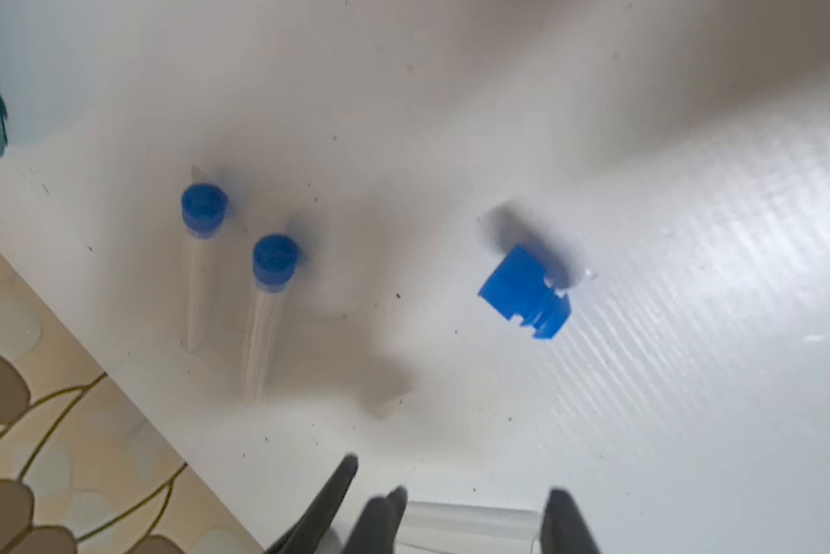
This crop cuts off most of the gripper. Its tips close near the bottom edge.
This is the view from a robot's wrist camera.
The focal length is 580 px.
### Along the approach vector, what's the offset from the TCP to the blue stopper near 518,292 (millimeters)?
~51 millimeters

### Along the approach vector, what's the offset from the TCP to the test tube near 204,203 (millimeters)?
~134 millimeters

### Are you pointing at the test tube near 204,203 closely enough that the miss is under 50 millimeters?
Nope

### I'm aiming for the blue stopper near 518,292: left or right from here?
Right

